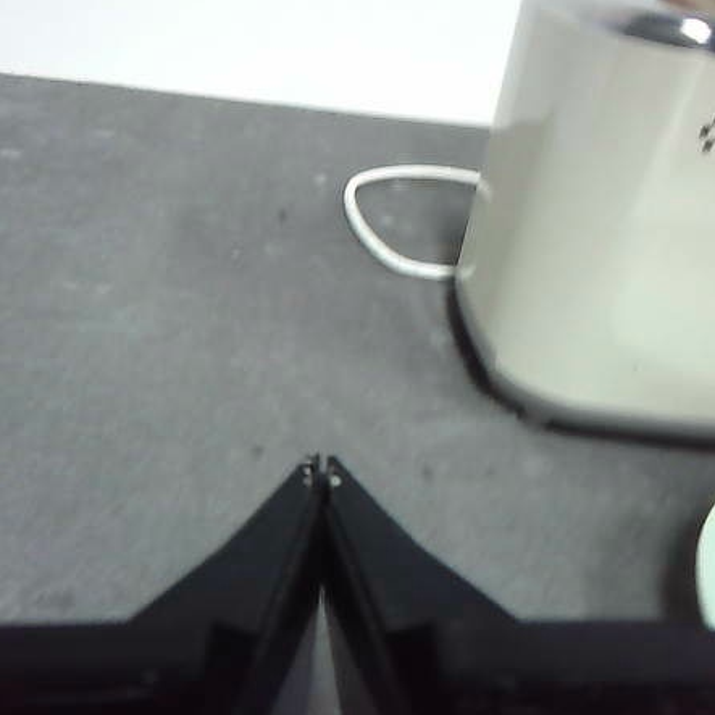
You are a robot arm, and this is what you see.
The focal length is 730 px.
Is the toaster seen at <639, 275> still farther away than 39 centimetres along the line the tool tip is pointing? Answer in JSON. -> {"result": false}
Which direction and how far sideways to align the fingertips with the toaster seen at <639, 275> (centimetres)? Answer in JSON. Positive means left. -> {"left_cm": -13}
